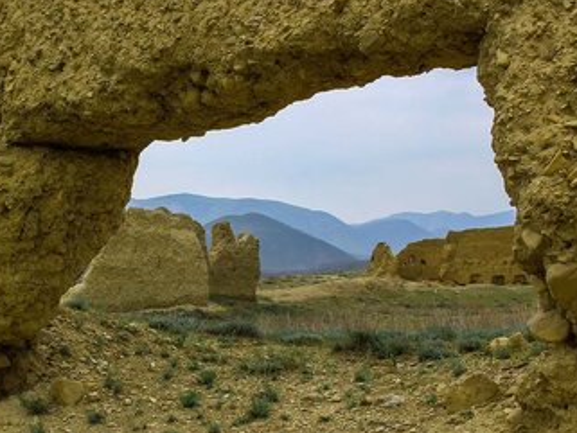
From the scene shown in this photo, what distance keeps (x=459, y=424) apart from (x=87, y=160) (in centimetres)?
260

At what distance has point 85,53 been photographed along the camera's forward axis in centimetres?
437

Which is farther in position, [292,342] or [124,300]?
[124,300]

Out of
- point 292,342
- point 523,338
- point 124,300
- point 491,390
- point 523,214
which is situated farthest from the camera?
point 124,300

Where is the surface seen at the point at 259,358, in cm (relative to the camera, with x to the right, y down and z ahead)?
(-22, 108, 622)

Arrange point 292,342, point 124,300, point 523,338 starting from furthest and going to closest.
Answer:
point 124,300 > point 292,342 > point 523,338

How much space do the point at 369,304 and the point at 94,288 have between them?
330 inches

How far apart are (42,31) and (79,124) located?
567mm

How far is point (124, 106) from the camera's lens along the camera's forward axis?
437cm

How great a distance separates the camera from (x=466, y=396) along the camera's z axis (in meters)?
4.59

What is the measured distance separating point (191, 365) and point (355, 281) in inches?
700

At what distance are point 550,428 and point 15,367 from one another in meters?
3.42

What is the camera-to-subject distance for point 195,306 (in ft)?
49.5

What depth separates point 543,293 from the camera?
12.2 ft

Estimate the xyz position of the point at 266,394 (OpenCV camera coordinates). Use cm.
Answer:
(-14, 114, 524)

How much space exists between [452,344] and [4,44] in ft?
12.7

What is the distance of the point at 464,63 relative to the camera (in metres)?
4.01

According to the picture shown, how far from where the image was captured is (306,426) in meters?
4.72

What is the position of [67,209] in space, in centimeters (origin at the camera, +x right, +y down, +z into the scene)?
(-134, -4, 487)

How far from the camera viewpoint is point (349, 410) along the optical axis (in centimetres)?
492

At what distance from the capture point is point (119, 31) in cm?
428

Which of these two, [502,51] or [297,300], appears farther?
[297,300]

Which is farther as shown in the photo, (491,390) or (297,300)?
(297,300)
